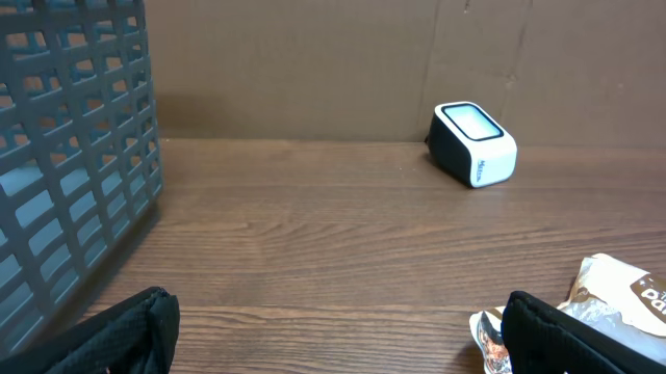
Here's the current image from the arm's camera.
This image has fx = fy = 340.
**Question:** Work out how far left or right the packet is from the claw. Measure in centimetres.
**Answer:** right 22.1 cm

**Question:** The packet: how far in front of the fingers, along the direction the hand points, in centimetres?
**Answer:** 12.5 cm

